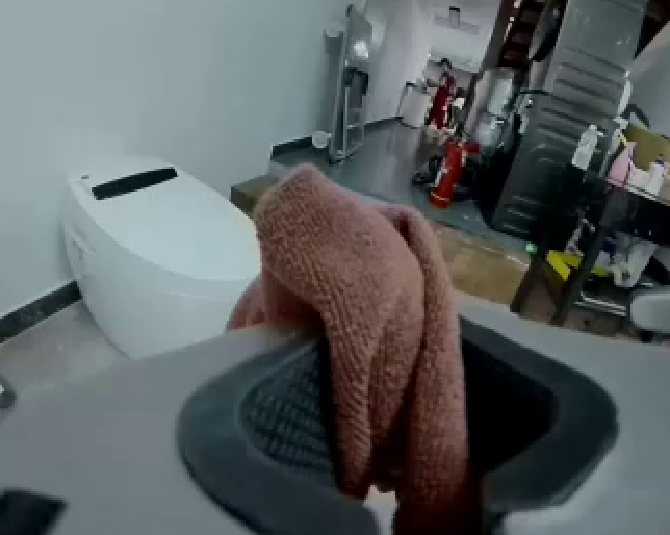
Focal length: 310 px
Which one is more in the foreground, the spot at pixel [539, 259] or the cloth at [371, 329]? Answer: cloth at [371, 329]
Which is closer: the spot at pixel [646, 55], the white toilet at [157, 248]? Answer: white toilet at [157, 248]
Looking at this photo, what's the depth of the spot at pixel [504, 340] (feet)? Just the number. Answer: 0.3
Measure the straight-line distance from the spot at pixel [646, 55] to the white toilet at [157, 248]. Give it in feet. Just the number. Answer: 12.6
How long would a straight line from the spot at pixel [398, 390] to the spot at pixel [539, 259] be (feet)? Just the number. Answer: 5.4
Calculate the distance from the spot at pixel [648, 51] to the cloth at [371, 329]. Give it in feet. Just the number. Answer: 12.2
